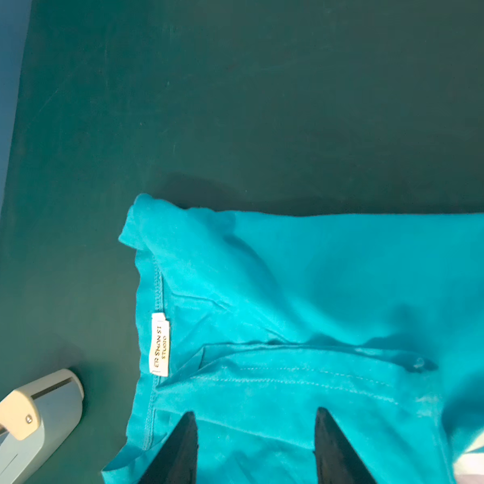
If a divider were set up midway between the grey stapler at (26, 424) and the white label at (160, 344), which compartment would the grey stapler at (26, 424) end up in, from the camera's view: right or left? -> left
Picture this frame reflected across its horizontal center line. On which side of the white label at (160, 344), right or left, does the grey stapler at (26, 424) land? -> left
Measuring in pixels up from the bottom edge of the photo, is the white label at (160, 344) at a lesser height than the grey stapler at (26, 424)? -> no
